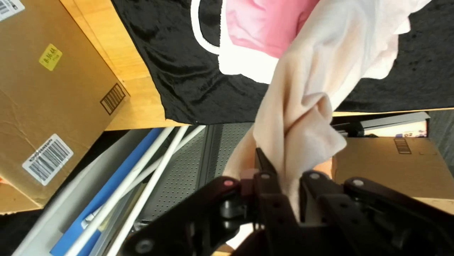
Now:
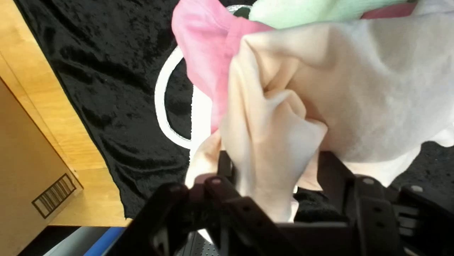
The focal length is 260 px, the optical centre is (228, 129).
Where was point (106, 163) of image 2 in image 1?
[150, 72]
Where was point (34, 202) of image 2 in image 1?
[101, 102]
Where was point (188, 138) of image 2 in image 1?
[217, 45]
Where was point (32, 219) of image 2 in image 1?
[101, 115]
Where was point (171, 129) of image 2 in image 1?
[203, 38]
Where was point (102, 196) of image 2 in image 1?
[145, 102]
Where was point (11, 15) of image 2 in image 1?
out of view
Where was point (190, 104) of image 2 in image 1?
[220, 15]
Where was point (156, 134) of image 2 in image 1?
[190, 44]
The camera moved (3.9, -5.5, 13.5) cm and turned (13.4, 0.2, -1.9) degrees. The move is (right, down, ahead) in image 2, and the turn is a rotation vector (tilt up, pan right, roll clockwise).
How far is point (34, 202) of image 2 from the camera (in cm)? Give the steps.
In image 1: (101, 102)
Lens distortion: small
Corrected for the turn = (101, 102) rotated by (-13.4, -0.2, 1.9) degrees = (100, 159)
Shift in x = 100 - 34 = 66 px
Pixels from centre = 100 - 228 = -128 px
Depth = (focal length * move right - pixels from centre * move ahead) / shift = (260 * 3.9 - (-128) * 13.5) / 66 = (1014 - (-1728)) / 66 = 2742 / 66 = 41.5 cm
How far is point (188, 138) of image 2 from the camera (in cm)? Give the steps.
In image 1: (217, 45)
Lens distortion: small
Corrected for the turn = (217, 45) rotated by (-13.4, -0.2, 1.9) degrees = (218, 108)
Shift in x = 218 - 188 = 30 px
Pixels from centre = 218 - 228 = -10 px
Depth = (focal length * move right - pixels from centre * move ahead) / shift = (260 * 3.9 - (-10) * 13.5) / 30 = (1014 - (-135)) / 30 = 1149 / 30 = 38.3 cm
